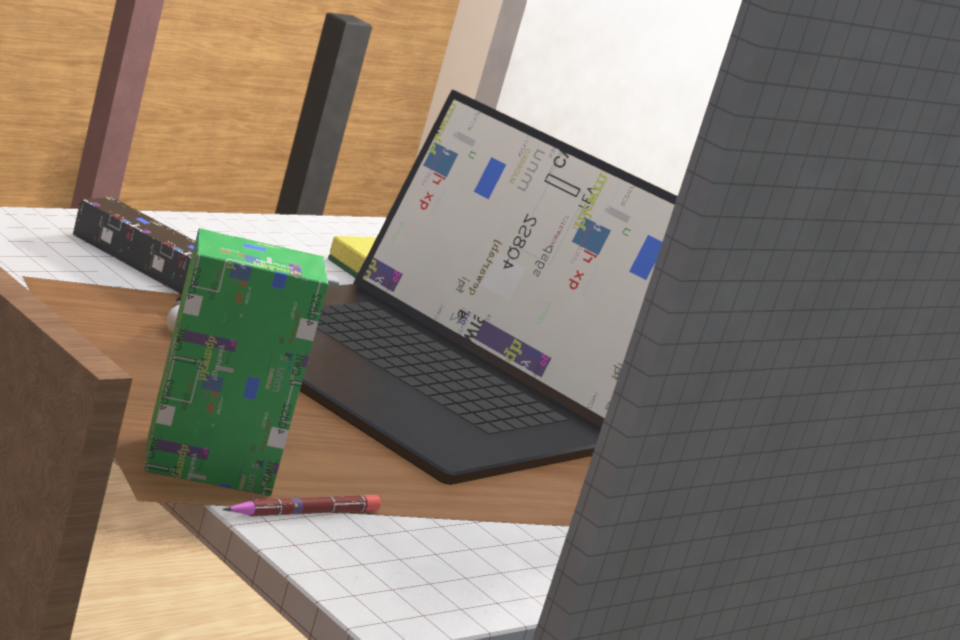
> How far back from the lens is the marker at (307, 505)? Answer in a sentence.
The depth is 137 centimetres.
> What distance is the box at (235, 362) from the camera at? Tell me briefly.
Roughly 134 centimetres from the viewpoint.
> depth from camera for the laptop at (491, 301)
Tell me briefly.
177 centimetres.
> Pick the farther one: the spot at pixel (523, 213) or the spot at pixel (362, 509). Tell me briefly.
the spot at pixel (523, 213)
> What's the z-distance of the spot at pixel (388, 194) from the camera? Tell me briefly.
548 centimetres or so.
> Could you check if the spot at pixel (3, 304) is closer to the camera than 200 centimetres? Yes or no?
yes
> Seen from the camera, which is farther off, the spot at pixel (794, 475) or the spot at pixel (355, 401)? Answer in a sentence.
I'd go with the spot at pixel (355, 401).
